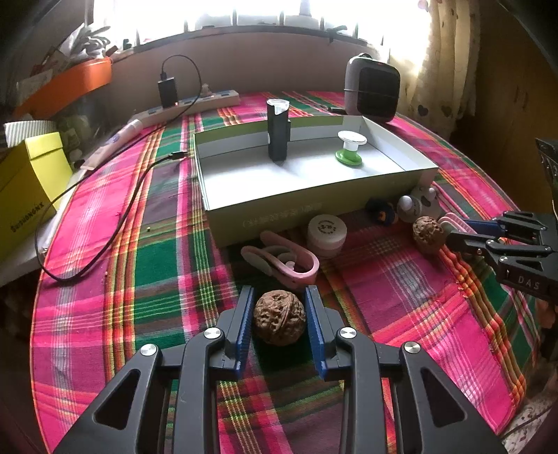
> Compared with the white jar, does the dark bottle seen at (277, 130) need the focus ring turned more toward minimum focus?
No.
> If the robot collected items in top-down order as shown in the photo, which of the white jar or the green-and-white spool would be collected later?
The white jar.
